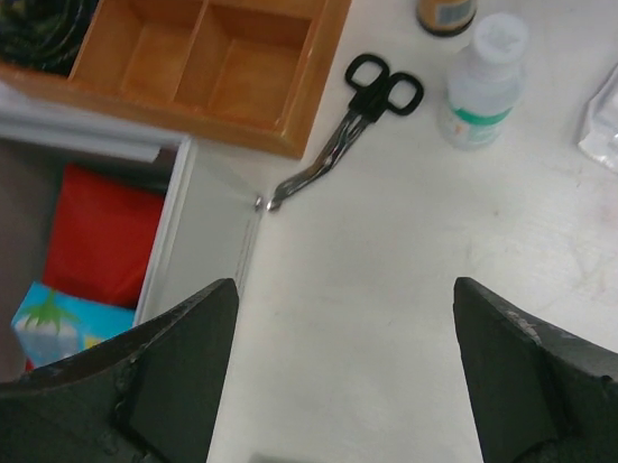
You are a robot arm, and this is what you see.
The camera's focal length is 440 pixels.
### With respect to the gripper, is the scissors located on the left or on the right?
The scissors is positioned to the gripper's right.

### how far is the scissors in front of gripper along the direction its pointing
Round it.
The gripper's remaining advance to be level with the scissors is 0.20 meters.

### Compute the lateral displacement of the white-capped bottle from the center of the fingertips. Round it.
The left/right displacement of the white-capped bottle relative to the tool tip is 0.08 meters to the right.

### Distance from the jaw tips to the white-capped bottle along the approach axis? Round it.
To be level with the white-capped bottle, the gripper must still advance 0.13 meters.

